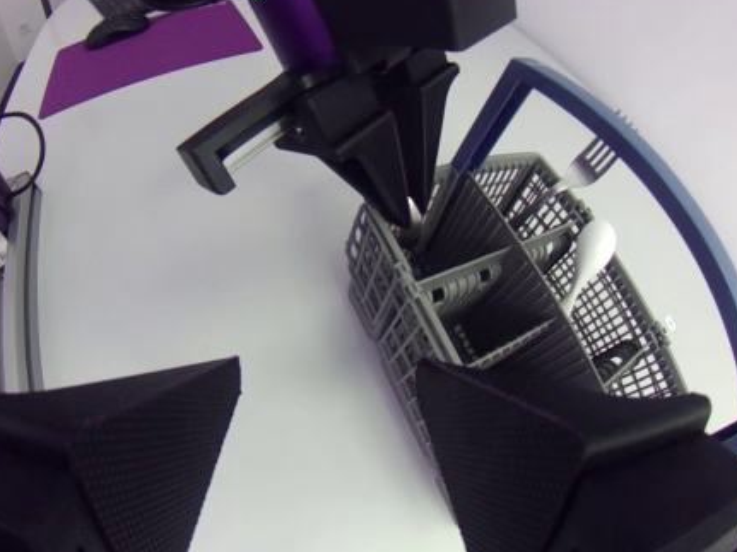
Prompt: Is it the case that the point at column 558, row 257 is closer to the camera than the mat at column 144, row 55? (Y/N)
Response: Y

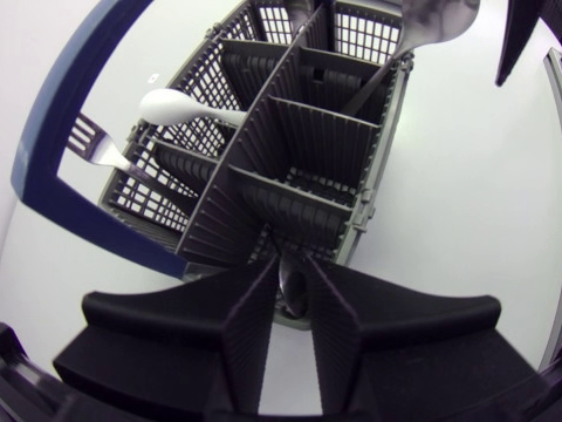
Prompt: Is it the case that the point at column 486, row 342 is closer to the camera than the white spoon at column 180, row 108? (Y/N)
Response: Y

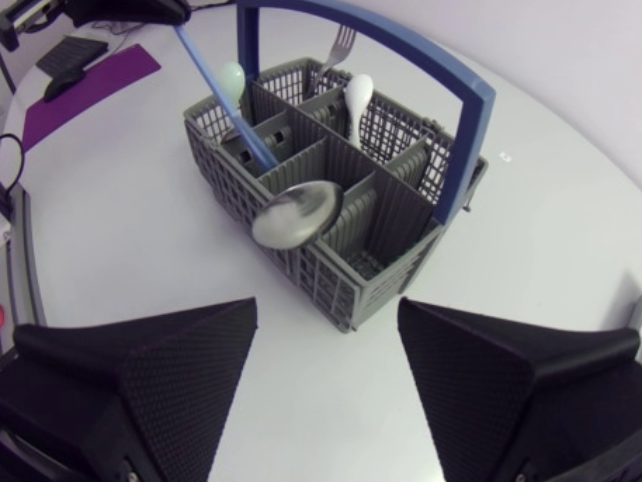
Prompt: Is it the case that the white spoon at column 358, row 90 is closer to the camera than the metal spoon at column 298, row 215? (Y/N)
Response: N

